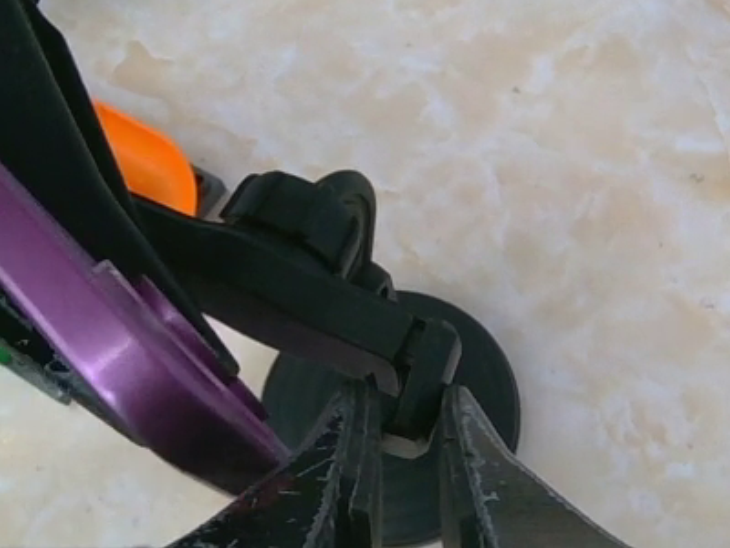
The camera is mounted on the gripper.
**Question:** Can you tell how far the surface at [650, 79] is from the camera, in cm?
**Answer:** Around 39.9cm

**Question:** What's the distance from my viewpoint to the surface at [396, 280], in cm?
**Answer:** Around 37.4cm

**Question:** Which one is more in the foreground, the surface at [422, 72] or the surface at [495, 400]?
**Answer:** The surface at [495, 400]

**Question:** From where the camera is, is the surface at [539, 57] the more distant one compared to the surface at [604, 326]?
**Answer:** Yes

